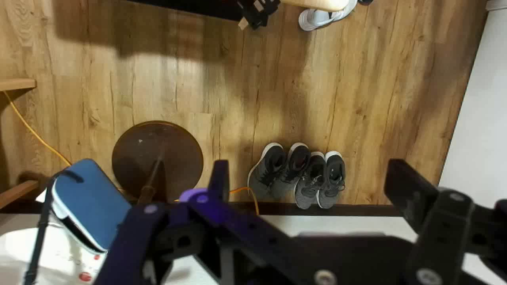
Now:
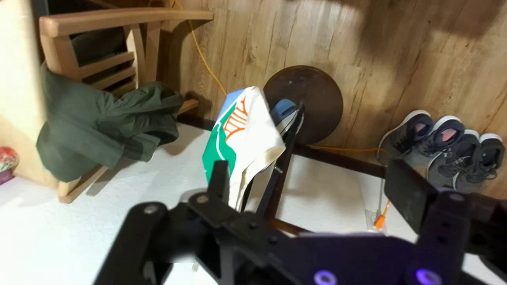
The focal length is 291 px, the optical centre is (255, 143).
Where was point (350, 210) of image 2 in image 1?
hidden
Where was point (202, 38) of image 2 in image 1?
[26, 108]
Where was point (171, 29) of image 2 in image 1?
out of view
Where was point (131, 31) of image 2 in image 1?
out of view
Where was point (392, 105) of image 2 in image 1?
[249, 144]
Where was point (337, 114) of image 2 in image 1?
[198, 162]
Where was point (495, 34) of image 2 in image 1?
[310, 70]
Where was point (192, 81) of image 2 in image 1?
[24, 159]
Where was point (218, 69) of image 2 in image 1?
[56, 140]
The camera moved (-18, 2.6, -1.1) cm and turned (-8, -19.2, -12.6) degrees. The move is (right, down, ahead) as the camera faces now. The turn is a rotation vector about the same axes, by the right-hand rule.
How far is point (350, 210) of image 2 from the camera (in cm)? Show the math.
Match in image 1: hidden, so can't triangulate
Depth by eye ≈ 109.3 cm
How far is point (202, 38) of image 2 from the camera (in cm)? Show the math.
Match in image 1: (26, 108)
Lens distortion: small
Corrected for the turn = (26, 108) rotated by (8, 19.2, 12.6) degrees = (164, 42)
Shift in x = 164 - 202 = -38 px
Pixels from centre = 164 - 255 = -91 px
Depth = (focal length × move right - pixels from centre × move ahead) / shift = (291 × (-18) - (-91) × (-1.1)) / (-38) = (-5238 - 100.1) / (-38) = -5338.1 / (-38) = 140.5 cm
